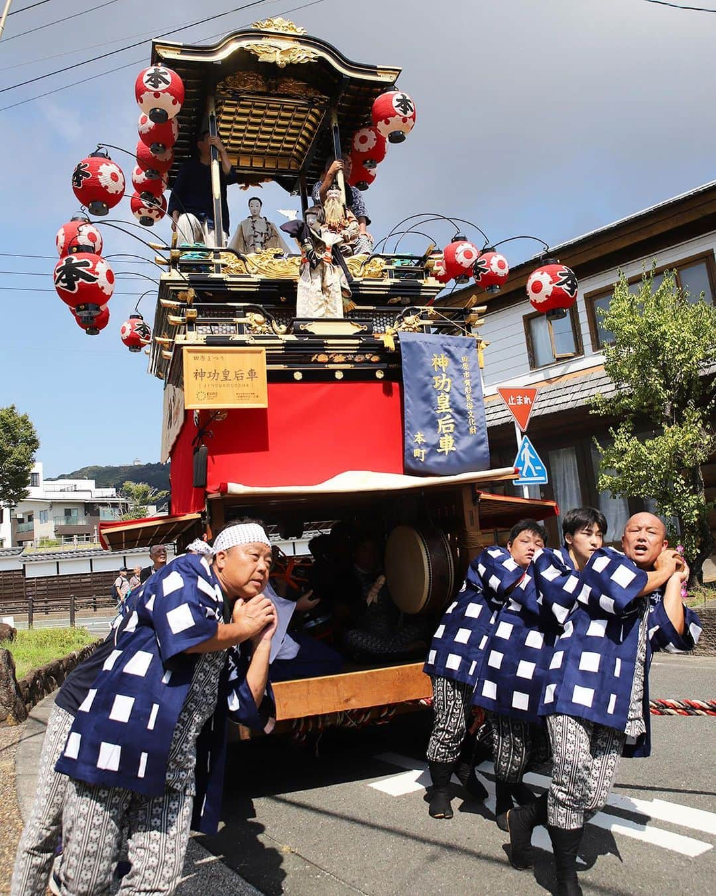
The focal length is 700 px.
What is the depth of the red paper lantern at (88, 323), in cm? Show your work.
Edges: (70, 313), (110, 313)
Real size ≈ 36.8 cm
Size in pixels = 110 - 70 = 40 px
Depth = focal length · real size / size in pixels = 700 · 36.8 / 40 = 644.0 cm
